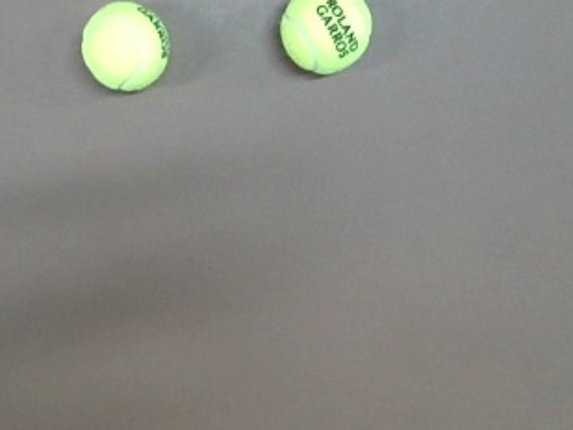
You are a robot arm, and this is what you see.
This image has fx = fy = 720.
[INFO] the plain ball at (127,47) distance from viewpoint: 53.1cm
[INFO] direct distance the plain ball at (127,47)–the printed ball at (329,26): 15.0cm
